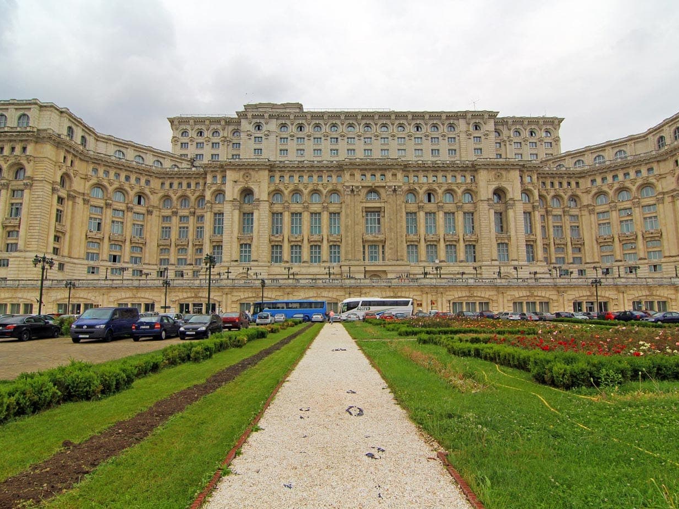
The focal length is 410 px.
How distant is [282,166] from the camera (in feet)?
256

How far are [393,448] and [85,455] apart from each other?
4.69 metres

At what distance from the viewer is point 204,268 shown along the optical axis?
71.4m

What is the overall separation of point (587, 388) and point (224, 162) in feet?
248

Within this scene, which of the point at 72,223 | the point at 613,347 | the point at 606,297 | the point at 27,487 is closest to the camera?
the point at 27,487

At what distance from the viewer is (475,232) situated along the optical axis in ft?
252

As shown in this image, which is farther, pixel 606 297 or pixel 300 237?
pixel 300 237

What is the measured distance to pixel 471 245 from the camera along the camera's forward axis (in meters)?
77.3

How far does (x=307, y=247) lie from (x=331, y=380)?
65.4m

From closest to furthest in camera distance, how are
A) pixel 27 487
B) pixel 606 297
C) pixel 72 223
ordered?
pixel 27 487 < pixel 606 297 < pixel 72 223

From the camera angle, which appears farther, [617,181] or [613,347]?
[617,181]

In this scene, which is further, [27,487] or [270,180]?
[270,180]

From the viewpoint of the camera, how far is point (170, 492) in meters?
5.00

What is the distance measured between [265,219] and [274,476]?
72.4 metres

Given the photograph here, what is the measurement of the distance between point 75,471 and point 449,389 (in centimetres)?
775

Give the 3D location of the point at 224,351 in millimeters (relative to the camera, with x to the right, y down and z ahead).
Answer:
(-5462, 4611, 19426)

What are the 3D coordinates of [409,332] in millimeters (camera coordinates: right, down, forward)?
(4610, 5167, 26827)

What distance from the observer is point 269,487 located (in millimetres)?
5236

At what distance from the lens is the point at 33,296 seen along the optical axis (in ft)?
190

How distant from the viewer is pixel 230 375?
12.8m

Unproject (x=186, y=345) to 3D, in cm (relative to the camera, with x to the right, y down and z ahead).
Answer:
(-609, 362, 1629)

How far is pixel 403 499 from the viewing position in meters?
4.87

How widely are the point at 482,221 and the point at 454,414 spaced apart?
7273 cm
